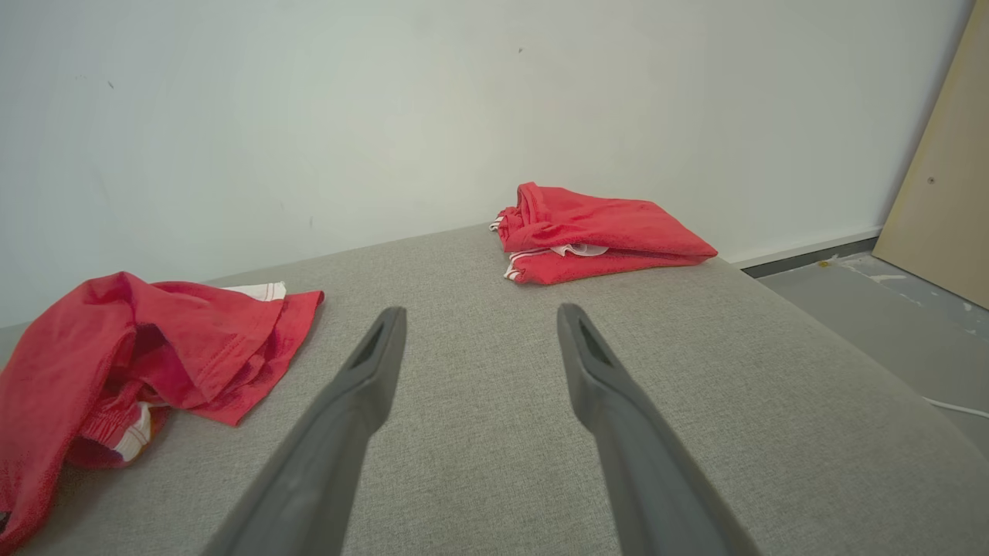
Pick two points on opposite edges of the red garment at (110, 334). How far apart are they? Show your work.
True size: about 10.8 cm
Edge pixels: (82, 284), (161, 424)
Apparent size = sqrt((161 - 82)^2 + (424 - 284)^2) = 161 px
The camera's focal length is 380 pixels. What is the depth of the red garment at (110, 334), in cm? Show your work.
Depth = focal length * true size / apparent size = 380 * 10.8 / 161 = 25.5 cm
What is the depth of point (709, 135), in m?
0.699
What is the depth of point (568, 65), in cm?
59.0
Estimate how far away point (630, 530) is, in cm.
6.1
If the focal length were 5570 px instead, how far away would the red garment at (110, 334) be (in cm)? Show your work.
Depth = focal length * true size / apparent size = 5570 * 10.8 / 161 = 373.6 cm
